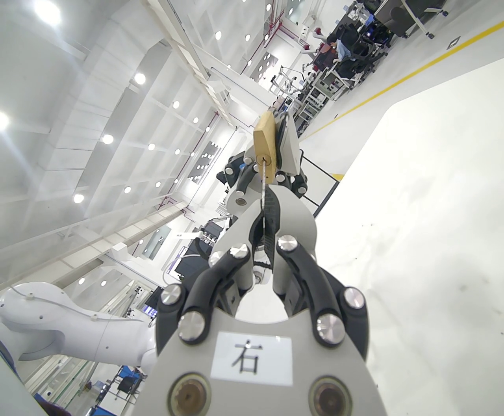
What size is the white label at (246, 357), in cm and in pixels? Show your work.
Real size ≈ 2.3 cm
Opposite edges: (214, 355), (292, 362)
Size in pixels = √((292 − 214)² + (362 − 355)²) = 78 px
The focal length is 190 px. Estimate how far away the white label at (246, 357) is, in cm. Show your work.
Distance = focal length × real size / size in pixels = 190 × 2.3 / 78 = 5.6 cm
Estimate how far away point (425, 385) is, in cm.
15.4
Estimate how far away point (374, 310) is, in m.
0.254
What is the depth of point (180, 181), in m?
6.247
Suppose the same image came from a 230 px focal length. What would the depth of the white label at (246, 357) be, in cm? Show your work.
Distance = focal length × real size / size in pixels = 230 × 2.3 / 78 = 6.8 cm
